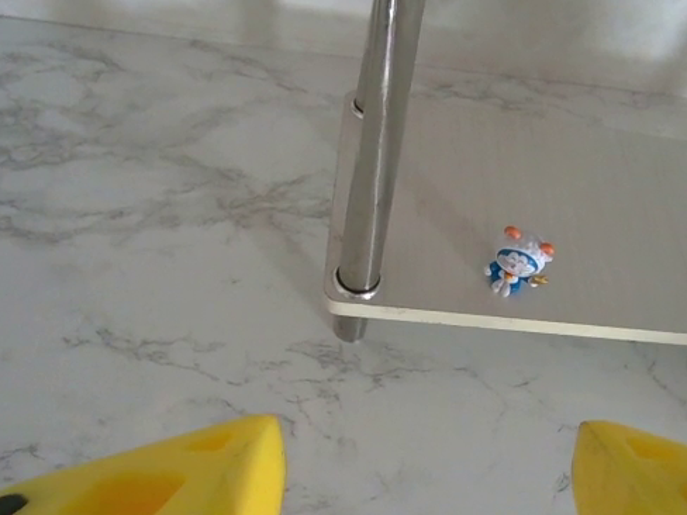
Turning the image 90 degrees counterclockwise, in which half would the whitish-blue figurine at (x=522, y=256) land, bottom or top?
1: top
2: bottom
1
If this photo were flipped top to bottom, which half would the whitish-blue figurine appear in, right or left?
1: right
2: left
1
